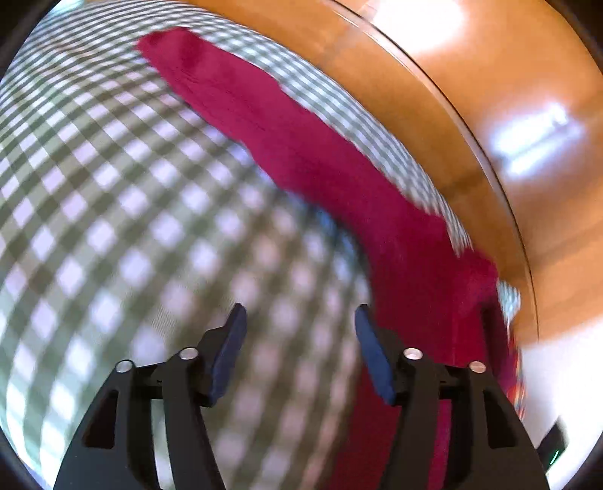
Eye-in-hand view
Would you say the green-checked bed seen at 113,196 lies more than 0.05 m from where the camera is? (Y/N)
Y
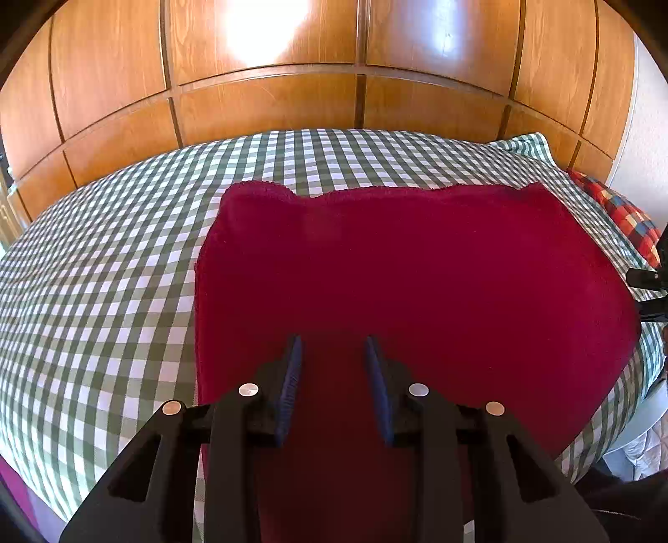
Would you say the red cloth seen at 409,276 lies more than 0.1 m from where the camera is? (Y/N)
Y
